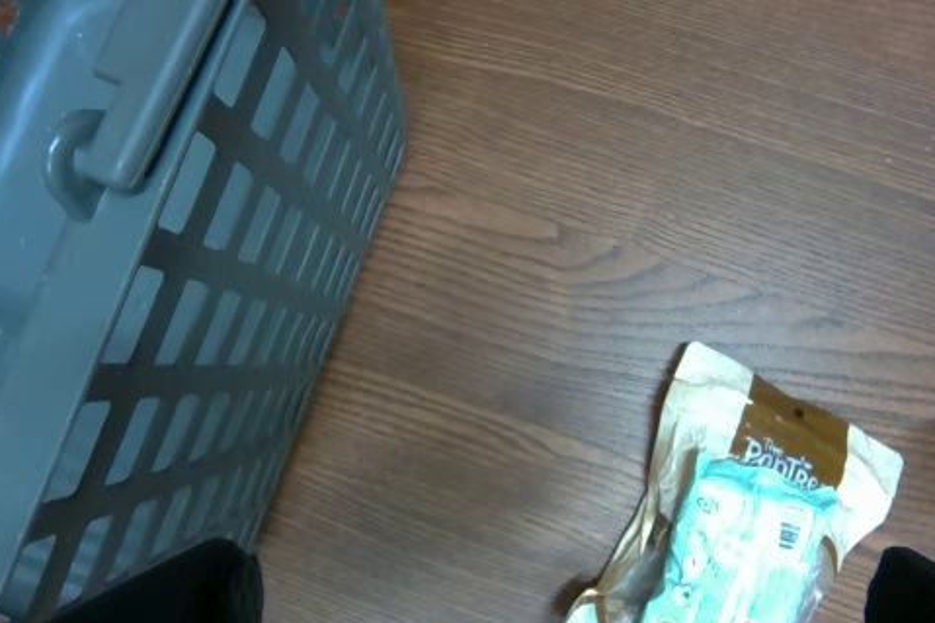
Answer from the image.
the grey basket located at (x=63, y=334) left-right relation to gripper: Left
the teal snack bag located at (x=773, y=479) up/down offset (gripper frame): Down 14.4 centimetres
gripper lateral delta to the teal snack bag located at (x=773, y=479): Right 12.2 centimetres
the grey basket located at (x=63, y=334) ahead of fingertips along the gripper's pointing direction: 5.5 centimetres
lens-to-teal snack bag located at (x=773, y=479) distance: 34.9 centimetres
